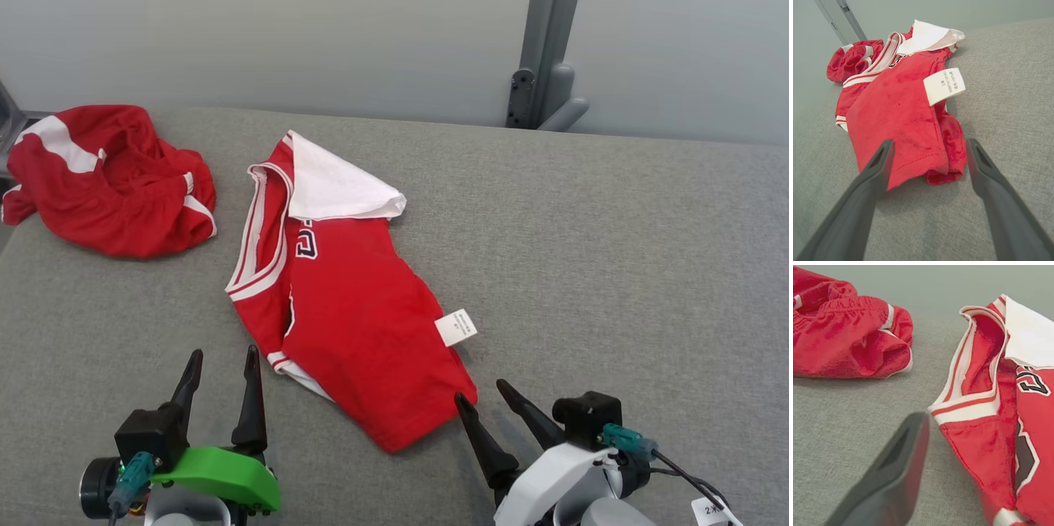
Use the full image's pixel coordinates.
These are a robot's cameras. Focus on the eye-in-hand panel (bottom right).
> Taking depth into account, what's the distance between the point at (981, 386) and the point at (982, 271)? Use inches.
Close to 21.5 in.
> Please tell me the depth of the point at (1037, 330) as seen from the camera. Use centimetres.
The depth is 34.0 cm.
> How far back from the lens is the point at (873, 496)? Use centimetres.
It's roughly 7.7 cm from the lens.
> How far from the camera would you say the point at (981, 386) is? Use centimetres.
Maybe 25.5 cm.
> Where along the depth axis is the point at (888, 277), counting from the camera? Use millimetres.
Looks like 798 mm.
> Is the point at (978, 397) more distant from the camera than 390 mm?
No.
